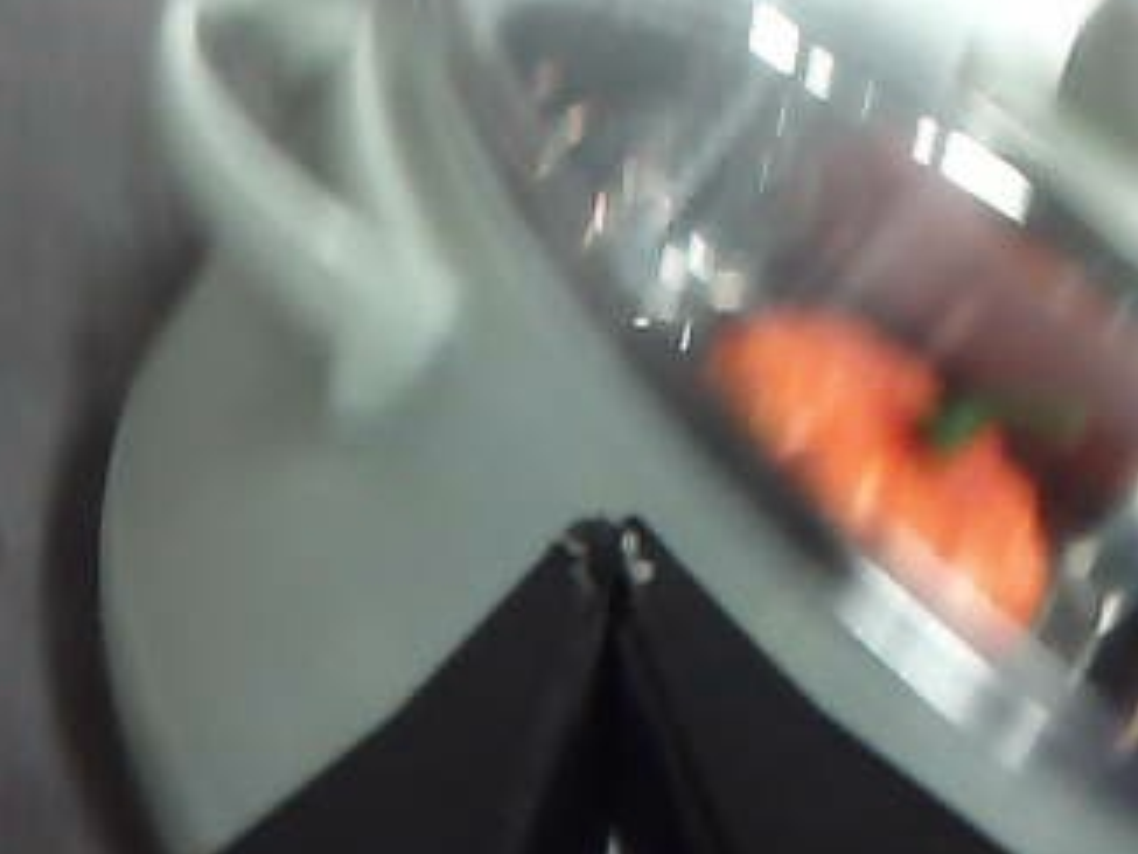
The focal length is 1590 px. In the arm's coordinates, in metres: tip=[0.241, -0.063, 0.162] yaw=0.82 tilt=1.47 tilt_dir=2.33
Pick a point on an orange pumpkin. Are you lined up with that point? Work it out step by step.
Orange pumpkin: at (880, 439)
Spot straight below the gripper: below the picture
Gap right in the picture ≈ 0.089 m
Gap up in the picture ≈ 0.146 m
Picture right, in the arm's axes = (cos(yaw), sin(yaw)) = (cos(0.82), sin(0.82)) = (0.682, 0.731)
Picture up, in the arm's axes = (-sin(yaw), cos(yaw)) = (-0.731, 0.682)
Move = gap right × picture right + gap up × picture up = 0.089 × (0.682, 0.731) + 0.146 × (-0.731, 0.682) = (-0.046, 0.165) m
New position = tip + move = (0.241, -0.063) + (-0.046, 0.165) = (0.195, 0.102) m
Length of the move = √((-0.046)² + 0.165²) = 0.171 m
Lined up (within 0.02 m)? 0.171 ≥ 0.02, so no
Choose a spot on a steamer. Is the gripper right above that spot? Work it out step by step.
Steamer: at (341, 568)
Spot straight below the gripper: below the picture
Gap right in the picture ≈ -0.001 m
Gap up in the picture ≈ 0.071 m
Picture right, in the arm's axes = (cos(yaw), sin(yaw)) = (cos(0.82), sin(0.82)) = (0.682, 0.731)
Picture up, in the arm's axes = (-sin(yaw), cos(yaw)) = (-0.731, 0.682)
Move = gap right × picture right + gap up × picture up = -0.001 × (0.682, 0.731) + 0.071 × (-0.731, 0.682) = (-0.053, 0.048) m
New position = tip + move = (0.241, -0.063) + (-0.053, 0.048) = (0.188, -0.015) m
Length of the move = √((-0.053)² + 0.048²) = 0.072 m
Lined up (within 0.02 m)? 0.072 ≥ 0.02, so no
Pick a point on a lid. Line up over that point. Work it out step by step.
Lid: at (1003, 358)
Spot straight below the gripper: below the picture
Gap right in the picture ≈ 0.120 m
Gap up in the picture ≈ 0.185 m
Picture right, in the arm's axes = (cos(yaw), sin(yaw)) = (cos(0.82), sin(0.82)) = (0.682, 0.731)
Picture up, in the arm's axes = (-sin(yaw), cos(yaw)) = (-0.731, 0.682)
Move = gap right × picture right + gap up × picture up = 0.120 × (0.682, 0.731) + 0.185 × (-0.731, 0.682) = (-0.053, 0.214) m
New position = tip + move = (0.241, -0.063) + (-0.053, 0.214) = (0.188, 0.151) m
Length of the move = √((-0.053)² + 0.214²) = 0.220 m
Lined up already (within 0.02 m)? 0.220 ≥ 0.02, so no
